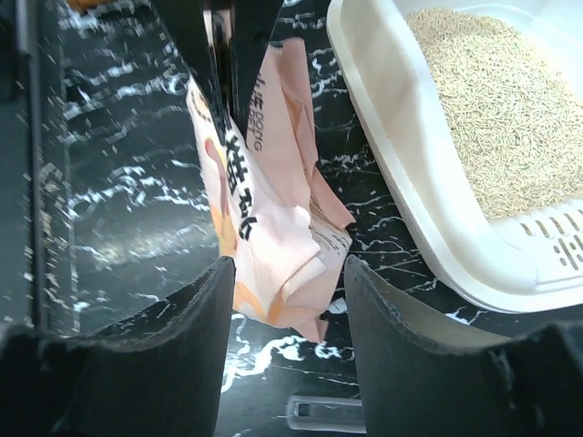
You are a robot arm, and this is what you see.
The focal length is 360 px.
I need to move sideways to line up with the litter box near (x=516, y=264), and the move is 16 centimetres to the right.
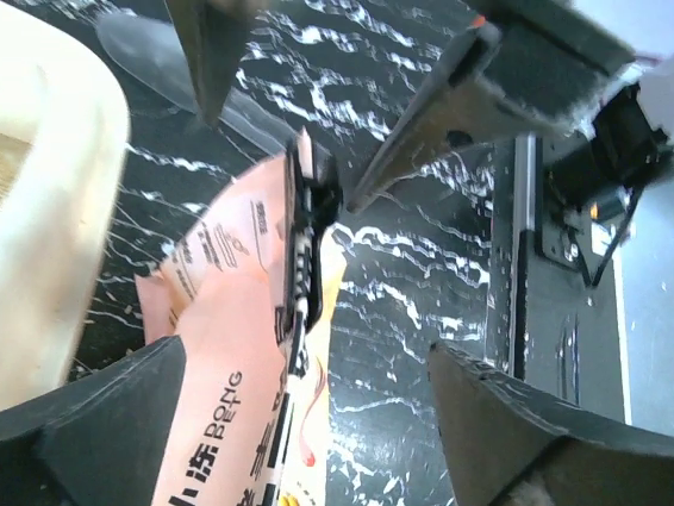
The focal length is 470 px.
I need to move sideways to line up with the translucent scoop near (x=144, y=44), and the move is 14 centimetres to the left.
